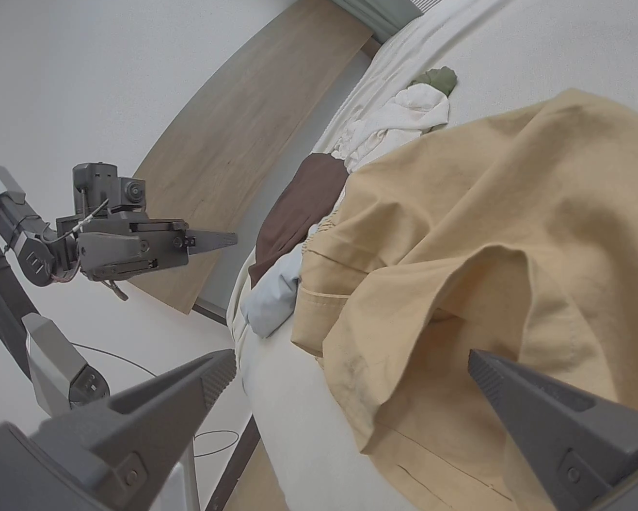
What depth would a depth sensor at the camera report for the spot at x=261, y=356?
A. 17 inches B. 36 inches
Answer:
A.
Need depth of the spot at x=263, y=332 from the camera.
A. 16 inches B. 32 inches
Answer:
A.
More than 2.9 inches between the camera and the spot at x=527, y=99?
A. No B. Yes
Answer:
B.
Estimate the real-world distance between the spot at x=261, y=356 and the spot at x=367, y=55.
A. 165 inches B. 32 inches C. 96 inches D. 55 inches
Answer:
D.
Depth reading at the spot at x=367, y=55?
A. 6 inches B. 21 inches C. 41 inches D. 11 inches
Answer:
C.
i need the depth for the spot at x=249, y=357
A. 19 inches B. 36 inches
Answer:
A.
